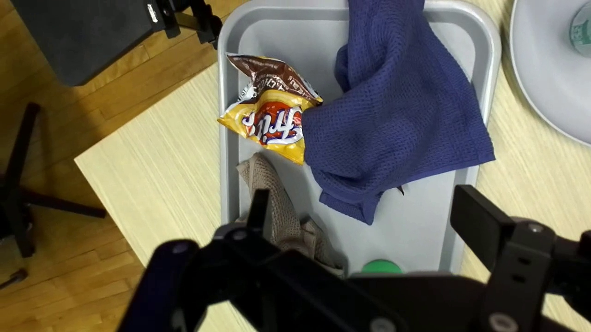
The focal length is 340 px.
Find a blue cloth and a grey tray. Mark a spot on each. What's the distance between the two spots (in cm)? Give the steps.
Blue cloth: at (393, 120), depth: about 33.6 cm
Grey tray: at (420, 231), depth: about 41.5 cm
Difference across the image: about 13.9 cm
Depth difference = 41.5 - 33.6 = 7.9 cm
Distance = sqrt(difference across the image^2 + depth difference^2) = sqrt(13.9^2 + 7.9^2) = 16.0 cm
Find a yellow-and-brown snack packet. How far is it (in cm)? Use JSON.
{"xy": [277, 122], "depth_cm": 39.8}
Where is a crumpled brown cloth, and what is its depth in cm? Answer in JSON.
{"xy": [279, 203], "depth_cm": 39.0}
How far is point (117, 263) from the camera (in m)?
1.520
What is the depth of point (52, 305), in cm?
168.7
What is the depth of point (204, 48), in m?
1.183
